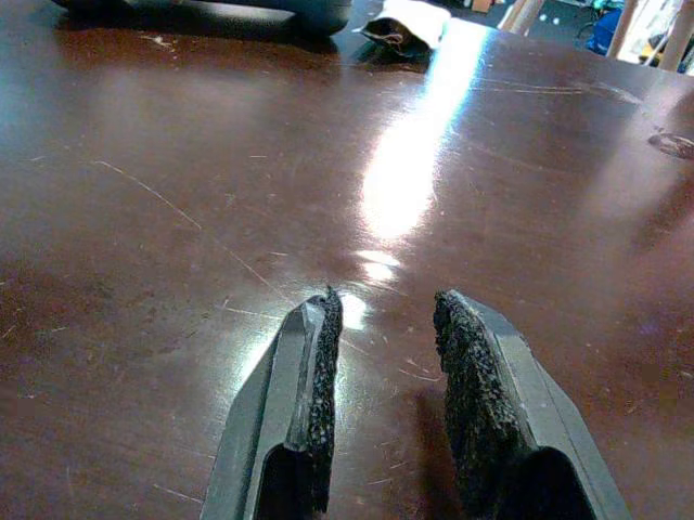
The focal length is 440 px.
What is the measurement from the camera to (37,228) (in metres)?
0.145

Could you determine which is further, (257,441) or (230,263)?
(230,263)

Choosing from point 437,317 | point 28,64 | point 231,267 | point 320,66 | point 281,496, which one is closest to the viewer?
point 281,496

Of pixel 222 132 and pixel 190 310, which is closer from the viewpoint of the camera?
pixel 190 310

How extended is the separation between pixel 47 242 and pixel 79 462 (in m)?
0.077

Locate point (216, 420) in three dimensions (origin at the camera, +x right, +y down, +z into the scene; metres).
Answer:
(-0.031, 0.040, 0.106)

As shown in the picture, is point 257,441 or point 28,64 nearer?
point 257,441

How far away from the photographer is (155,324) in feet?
0.411

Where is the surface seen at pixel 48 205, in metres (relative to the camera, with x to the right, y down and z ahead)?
(-0.104, -0.017, 0.152)

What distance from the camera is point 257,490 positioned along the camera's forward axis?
0.061 m

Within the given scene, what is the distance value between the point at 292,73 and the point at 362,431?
224 millimetres

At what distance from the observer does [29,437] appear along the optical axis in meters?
0.098

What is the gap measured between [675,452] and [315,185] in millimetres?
145

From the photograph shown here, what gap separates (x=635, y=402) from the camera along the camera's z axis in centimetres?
12.7

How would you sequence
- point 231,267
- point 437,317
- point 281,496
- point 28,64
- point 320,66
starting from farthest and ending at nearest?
point 320,66
point 28,64
point 231,267
point 437,317
point 281,496

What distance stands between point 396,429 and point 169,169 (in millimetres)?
130

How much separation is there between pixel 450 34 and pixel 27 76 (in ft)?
1.031

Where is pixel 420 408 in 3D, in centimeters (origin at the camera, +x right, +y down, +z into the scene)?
(1.9, 4.0, 11.5)

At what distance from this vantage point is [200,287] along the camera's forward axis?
13.6 cm

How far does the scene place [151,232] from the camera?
0.489 ft

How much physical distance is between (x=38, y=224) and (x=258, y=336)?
8.6 centimetres

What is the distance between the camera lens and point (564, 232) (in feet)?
0.606

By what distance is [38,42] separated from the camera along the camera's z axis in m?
0.241
